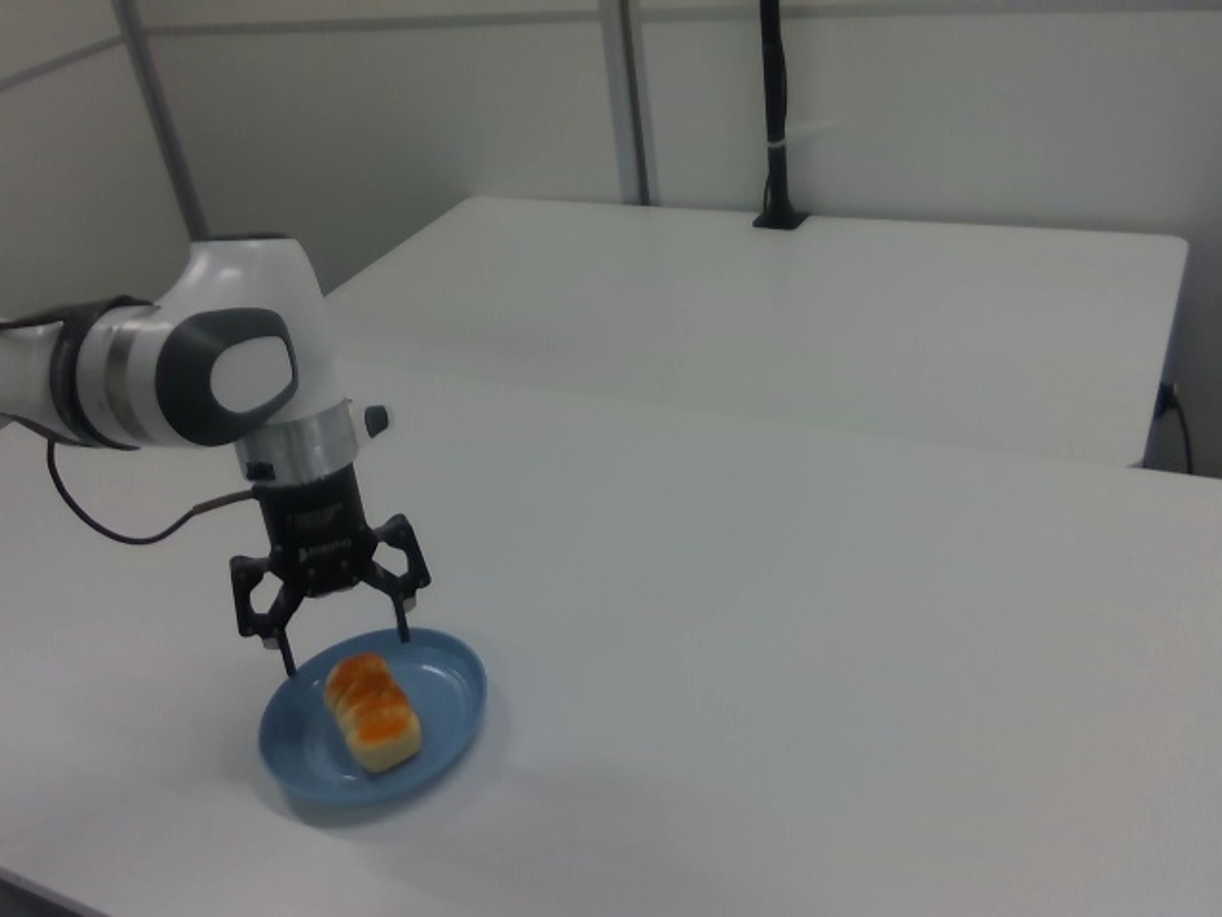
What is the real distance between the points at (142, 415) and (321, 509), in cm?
16.5
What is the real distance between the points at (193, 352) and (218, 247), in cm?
9.8
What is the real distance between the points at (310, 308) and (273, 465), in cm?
11.8
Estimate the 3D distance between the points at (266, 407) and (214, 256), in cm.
11.0
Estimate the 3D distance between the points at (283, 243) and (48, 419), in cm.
19.9
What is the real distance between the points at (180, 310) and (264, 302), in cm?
6.2
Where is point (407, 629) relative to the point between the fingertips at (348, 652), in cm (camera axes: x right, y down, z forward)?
4.8, -1.8, 0.5
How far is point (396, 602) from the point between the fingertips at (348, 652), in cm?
5.9
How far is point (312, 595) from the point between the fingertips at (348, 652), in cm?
6.7
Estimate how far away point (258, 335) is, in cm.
77.8
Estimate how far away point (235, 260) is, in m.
0.799
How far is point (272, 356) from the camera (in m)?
0.791
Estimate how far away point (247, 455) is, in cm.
85.9
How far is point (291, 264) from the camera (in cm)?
82.7
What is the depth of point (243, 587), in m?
0.900
